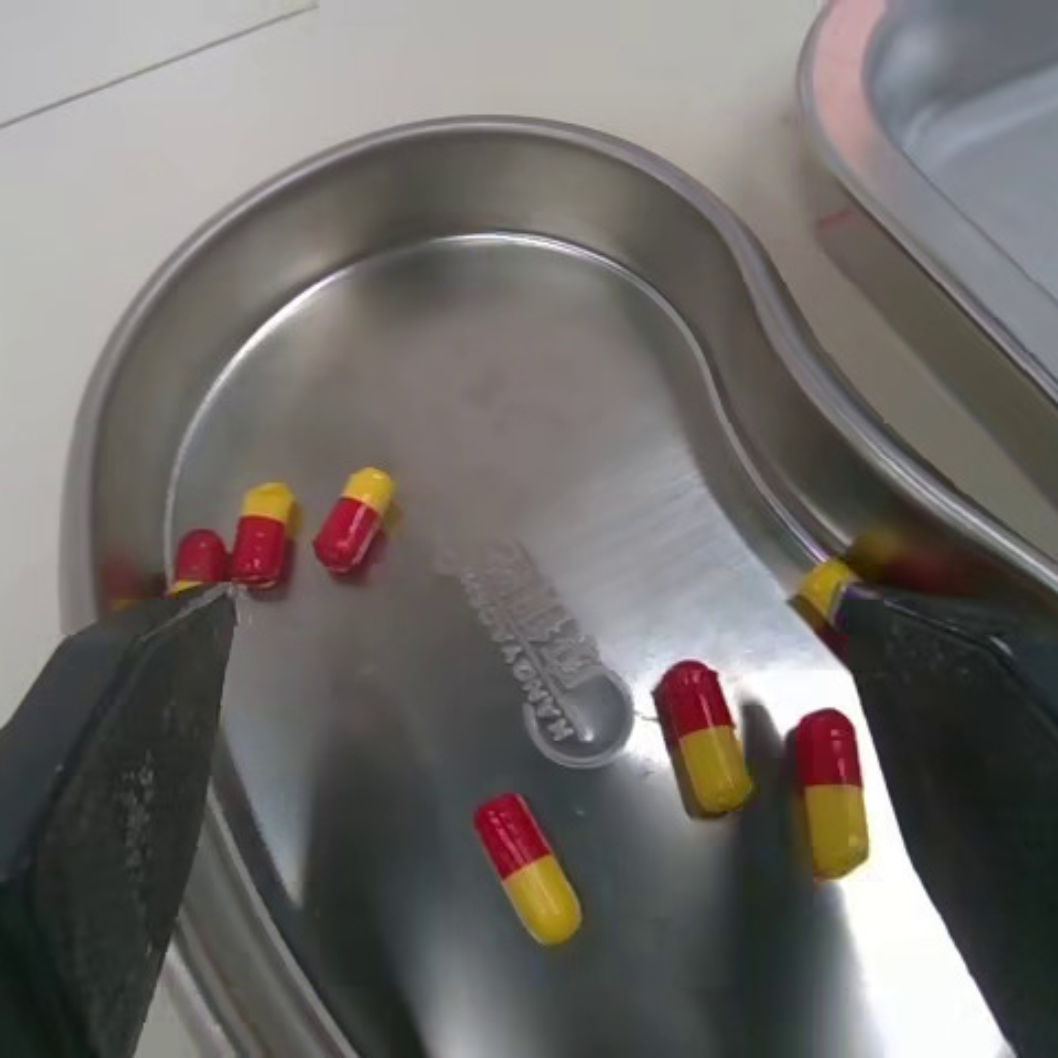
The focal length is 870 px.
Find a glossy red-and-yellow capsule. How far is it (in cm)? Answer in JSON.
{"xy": [351, 530], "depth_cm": 13.6}
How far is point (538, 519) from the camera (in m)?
0.140
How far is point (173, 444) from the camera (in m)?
0.147
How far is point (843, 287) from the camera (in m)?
0.161
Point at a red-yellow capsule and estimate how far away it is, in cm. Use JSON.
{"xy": [541, 893], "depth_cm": 10.8}
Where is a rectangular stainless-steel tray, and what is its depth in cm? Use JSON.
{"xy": [501, 309], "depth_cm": 15.9}
